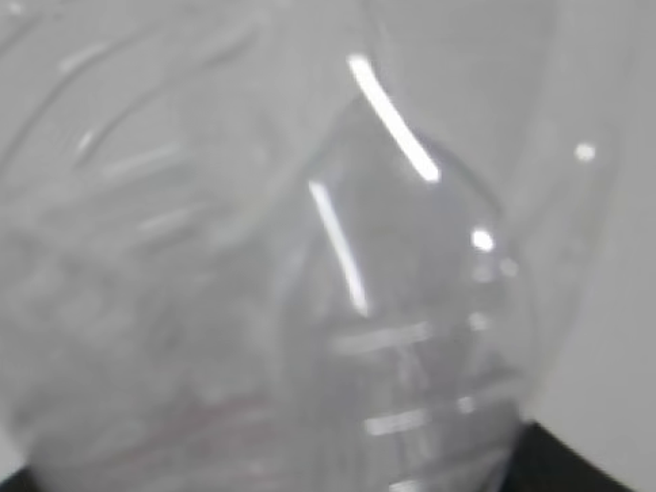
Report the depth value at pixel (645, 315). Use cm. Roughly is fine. Somewhere near 30 cm.
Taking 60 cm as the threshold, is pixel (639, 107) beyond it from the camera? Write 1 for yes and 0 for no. 0
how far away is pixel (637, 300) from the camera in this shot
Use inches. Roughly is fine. It's roughly 12 in from the lens.
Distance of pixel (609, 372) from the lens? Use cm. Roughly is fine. That's 30 cm.
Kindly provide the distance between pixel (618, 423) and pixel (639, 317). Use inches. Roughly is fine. Just about 2 in.
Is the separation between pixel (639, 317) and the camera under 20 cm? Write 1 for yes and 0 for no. 0
